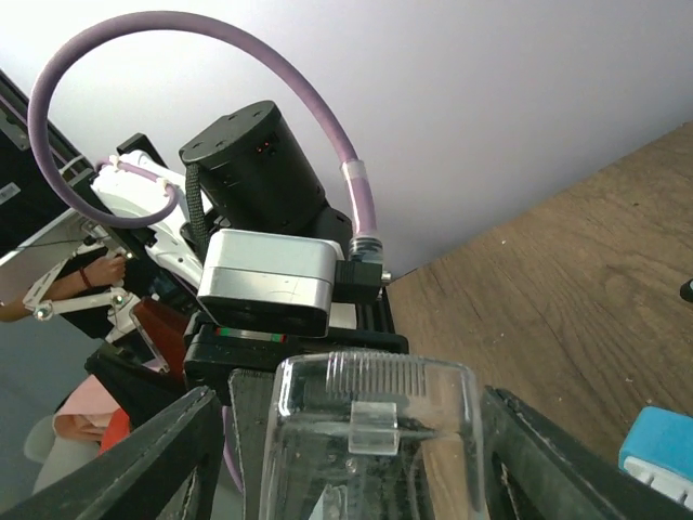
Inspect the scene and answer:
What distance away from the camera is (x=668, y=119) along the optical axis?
69.1cm

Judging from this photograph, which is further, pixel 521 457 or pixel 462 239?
pixel 462 239

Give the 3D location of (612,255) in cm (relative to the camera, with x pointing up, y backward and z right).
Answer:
(0.6, -51.3, 32.9)

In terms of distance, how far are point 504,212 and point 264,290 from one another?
27.97 inches

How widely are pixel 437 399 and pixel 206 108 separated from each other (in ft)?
2.18

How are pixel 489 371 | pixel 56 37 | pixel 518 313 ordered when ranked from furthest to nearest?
pixel 56 37
pixel 518 313
pixel 489 371

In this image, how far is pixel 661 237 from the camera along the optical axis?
1.616ft

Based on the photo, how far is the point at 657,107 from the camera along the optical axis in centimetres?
68.0

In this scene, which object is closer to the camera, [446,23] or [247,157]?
[247,157]

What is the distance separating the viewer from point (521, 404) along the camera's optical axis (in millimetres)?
81

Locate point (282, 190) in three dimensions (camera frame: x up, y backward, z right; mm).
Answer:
(36, -220, -32)

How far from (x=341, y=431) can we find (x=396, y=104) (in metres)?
0.66

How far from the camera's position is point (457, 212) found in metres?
0.76

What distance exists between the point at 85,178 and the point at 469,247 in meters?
0.55

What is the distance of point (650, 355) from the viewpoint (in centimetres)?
39.5

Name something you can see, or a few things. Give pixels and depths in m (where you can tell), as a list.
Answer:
- brown wooden bench [563,271]: 0.539 m
- clear ribbed plastic cover [374,433]
- looping purple cable [128,23]
- light blue block [661,446]: 0.164 m

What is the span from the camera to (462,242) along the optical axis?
2.581 ft

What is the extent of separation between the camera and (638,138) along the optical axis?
70.3 centimetres
